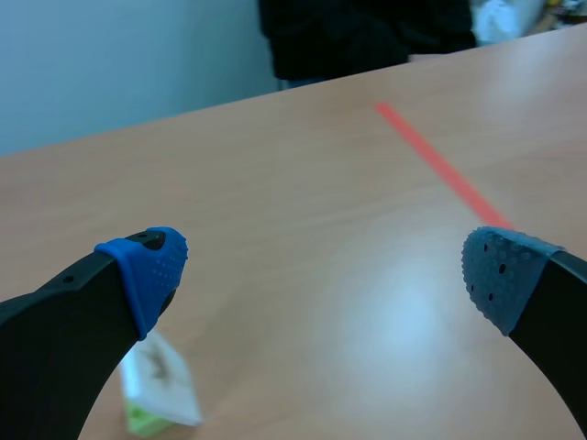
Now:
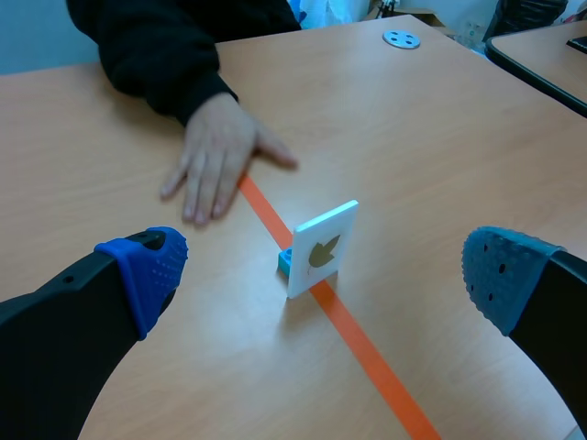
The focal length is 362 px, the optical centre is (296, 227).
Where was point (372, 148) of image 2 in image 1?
out of view
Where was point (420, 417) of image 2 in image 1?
out of view
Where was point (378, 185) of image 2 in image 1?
out of view
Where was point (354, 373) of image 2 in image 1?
out of view
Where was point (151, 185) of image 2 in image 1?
[368, 222]
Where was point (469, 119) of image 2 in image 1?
out of view
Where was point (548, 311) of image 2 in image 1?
on the gripper
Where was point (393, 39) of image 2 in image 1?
out of view
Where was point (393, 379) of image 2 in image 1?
out of view
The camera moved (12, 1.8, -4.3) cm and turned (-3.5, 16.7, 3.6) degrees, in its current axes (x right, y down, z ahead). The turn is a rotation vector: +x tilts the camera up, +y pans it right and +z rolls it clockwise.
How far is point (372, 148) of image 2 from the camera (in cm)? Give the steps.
Same point in image 1: out of view, so can't triangulate
Depth by eye ≈ 46.1 cm
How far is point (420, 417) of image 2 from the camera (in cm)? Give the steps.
Same point in image 1: out of view, so can't triangulate
Depth by eye ≈ 27.3 cm
